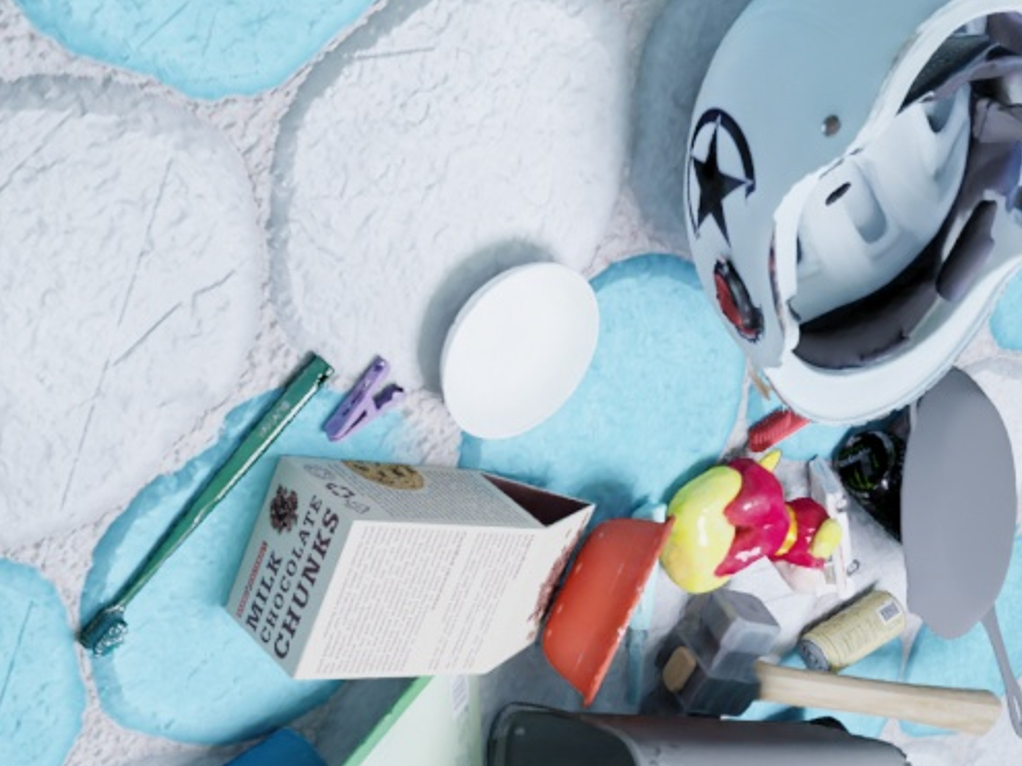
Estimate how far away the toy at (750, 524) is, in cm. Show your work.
Opposite edges: (666, 525), (843, 525)
Real span ≈ 11.6 cm
Span in the image = 843 - 666 = 177 px
Focal length ≈ 1890 px
Depth = focal length * real span / span in the image = 1890 * 11.6 / 177 = 123.9 cm
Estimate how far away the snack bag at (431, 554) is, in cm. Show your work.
Opposite edges: (240, 560), (555, 589)
Real span ≈ 17.5 cm
Span in the image = sqrt((555 - 240)^2 + (589 - 560)^2) = 316 px
Depth = focal length * real span / span in the image = 1890 * 17.5 / 316 = 104.7 cm
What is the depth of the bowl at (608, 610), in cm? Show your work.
Opposite edges: (665, 521), (582, 705)
Real span ≈ 12.3 cm
Span in the image = sqrt((665 - 582)^2 + (705 - 521)^2) = 202 px
Depth = focal length * real span / span in the image = 1890 * 12.3 / 202 = 115.1 cm
